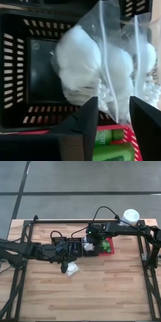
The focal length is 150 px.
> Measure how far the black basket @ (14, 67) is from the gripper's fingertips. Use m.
0.118
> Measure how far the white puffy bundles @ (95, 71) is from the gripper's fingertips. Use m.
0.040
